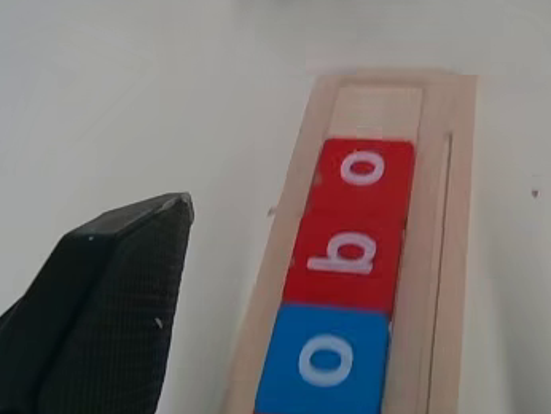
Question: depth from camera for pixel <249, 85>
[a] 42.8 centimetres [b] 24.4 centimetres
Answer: [b]

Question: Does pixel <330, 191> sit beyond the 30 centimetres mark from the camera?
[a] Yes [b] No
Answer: [b]

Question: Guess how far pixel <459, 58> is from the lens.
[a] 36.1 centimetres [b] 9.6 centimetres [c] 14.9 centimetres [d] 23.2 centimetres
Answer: [d]

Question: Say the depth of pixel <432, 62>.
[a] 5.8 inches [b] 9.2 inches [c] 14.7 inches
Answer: [b]

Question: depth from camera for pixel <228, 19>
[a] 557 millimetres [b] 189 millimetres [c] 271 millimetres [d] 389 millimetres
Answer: [c]

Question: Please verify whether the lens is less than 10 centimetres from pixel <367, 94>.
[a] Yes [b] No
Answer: [b]

